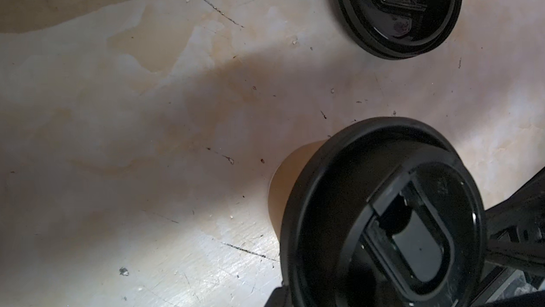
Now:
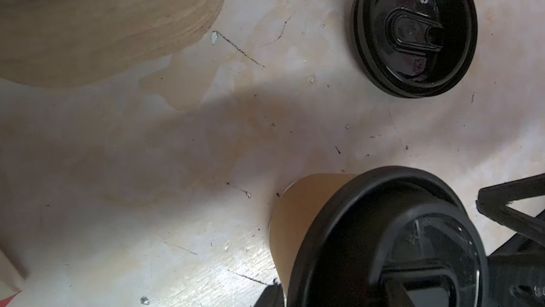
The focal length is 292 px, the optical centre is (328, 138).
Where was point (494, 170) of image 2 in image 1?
[483, 136]
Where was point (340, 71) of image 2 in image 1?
[323, 33]
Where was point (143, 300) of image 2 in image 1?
[122, 271]
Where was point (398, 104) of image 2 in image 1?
[384, 68]
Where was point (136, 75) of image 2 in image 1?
[104, 33]
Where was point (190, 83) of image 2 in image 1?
[163, 42]
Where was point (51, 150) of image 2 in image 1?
[12, 112]
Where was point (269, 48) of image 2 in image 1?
[247, 8]
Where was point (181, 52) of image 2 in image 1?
[153, 9]
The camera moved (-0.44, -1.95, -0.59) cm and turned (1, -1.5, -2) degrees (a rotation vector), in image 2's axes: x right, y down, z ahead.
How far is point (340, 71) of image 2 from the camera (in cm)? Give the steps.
Same point in image 1: (323, 33)
Lens distortion: small, but non-square pixels can throw off triangulation
Depth by eye: about 20.8 cm
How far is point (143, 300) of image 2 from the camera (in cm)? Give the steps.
Same point in image 1: (122, 271)
Lens distortion: small, but non-square pixels can throw off triangulation
Depth by eye: about 16.2 cm
